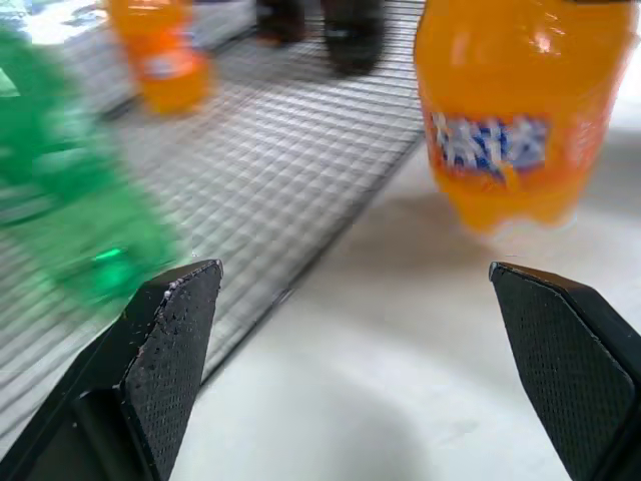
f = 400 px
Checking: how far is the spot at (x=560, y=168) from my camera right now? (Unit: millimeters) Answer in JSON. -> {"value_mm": 134}
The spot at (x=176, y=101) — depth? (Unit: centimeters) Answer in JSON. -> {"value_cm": 31.3}
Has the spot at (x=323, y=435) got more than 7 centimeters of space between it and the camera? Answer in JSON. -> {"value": true}
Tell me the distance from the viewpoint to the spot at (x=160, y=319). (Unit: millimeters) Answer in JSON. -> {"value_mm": 70}
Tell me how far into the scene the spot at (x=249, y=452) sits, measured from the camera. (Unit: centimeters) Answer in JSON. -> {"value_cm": 14.1}
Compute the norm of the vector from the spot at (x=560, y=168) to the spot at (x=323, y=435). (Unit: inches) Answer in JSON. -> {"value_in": 4.9}
